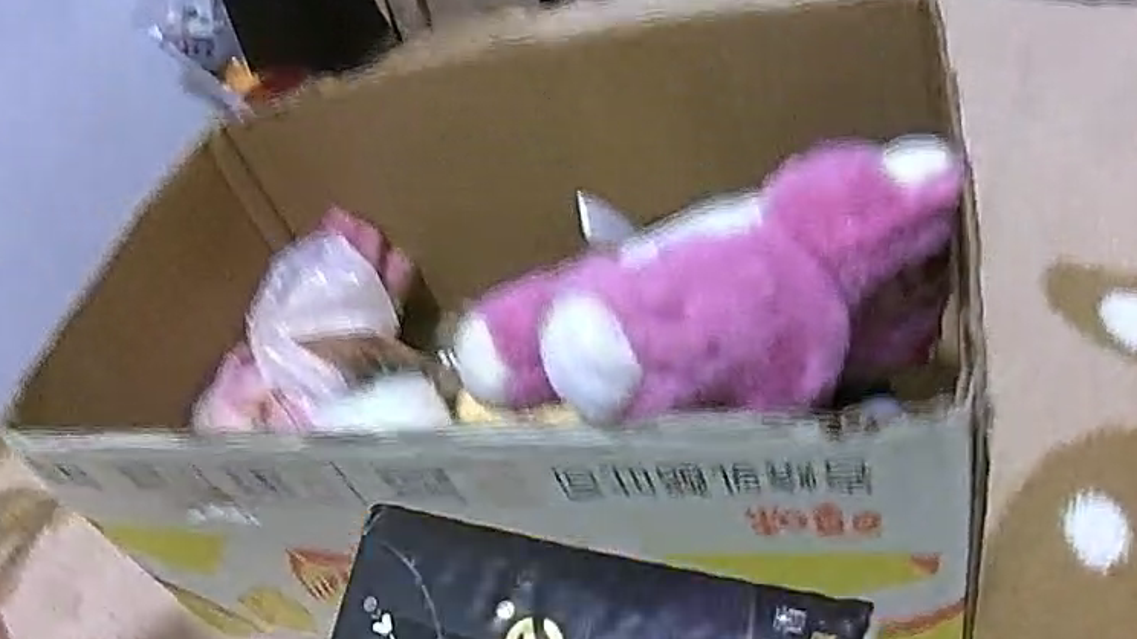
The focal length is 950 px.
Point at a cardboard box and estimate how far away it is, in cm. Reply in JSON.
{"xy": [665, 97], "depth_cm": 25.9}
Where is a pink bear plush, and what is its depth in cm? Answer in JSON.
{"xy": [767, 297], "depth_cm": 15.9}
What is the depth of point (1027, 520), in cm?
23.2
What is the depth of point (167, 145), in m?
1.243
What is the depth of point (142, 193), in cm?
123.2
